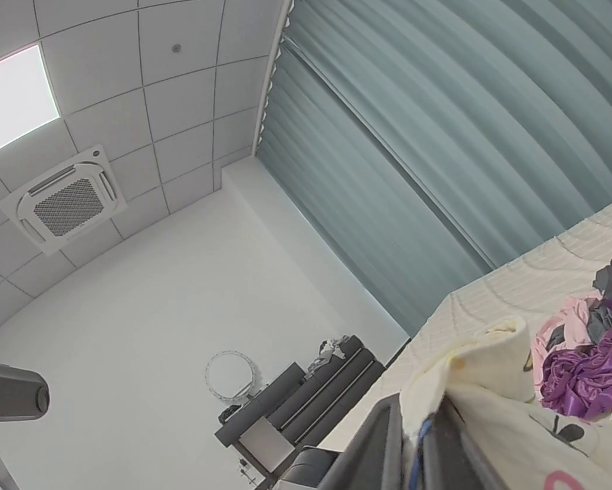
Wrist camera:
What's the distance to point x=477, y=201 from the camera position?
~1.70 meters

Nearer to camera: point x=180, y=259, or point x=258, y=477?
Point x=258, y=477

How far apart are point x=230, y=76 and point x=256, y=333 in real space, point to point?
~2.52 meters

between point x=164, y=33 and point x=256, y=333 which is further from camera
Point x=256, y=333

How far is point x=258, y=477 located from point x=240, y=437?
~0.57 meters

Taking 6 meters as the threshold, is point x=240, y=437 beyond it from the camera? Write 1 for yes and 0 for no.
0

